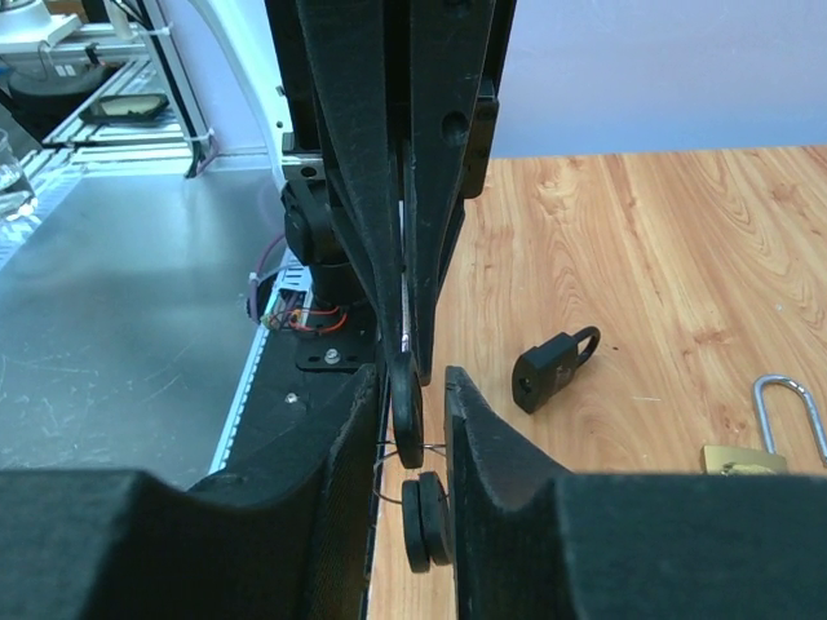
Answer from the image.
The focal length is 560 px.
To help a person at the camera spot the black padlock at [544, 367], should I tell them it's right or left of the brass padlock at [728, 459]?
Left
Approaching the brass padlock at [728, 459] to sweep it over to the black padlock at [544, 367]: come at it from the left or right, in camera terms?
Right
